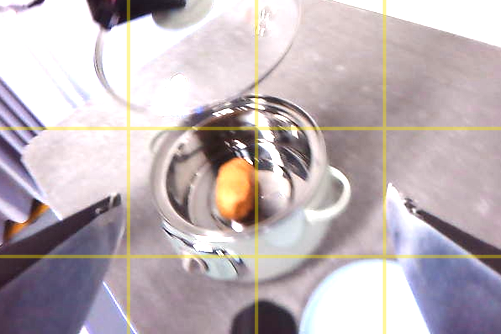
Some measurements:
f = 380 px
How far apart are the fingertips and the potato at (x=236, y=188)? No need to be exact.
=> Around 376 mm
